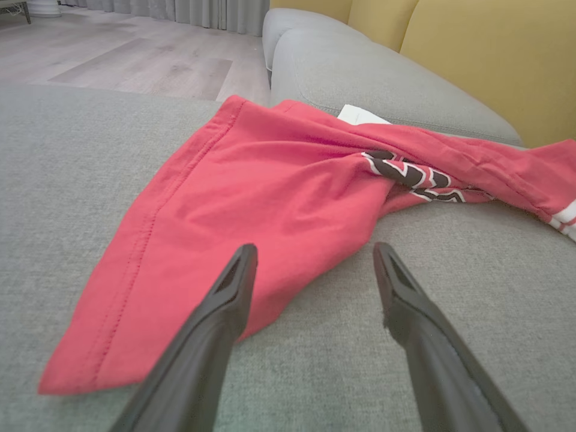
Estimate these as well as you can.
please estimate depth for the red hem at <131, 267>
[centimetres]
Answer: 14.7 centimetres
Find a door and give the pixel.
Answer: no door visible
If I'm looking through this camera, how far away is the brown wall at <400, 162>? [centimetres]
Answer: not in the image
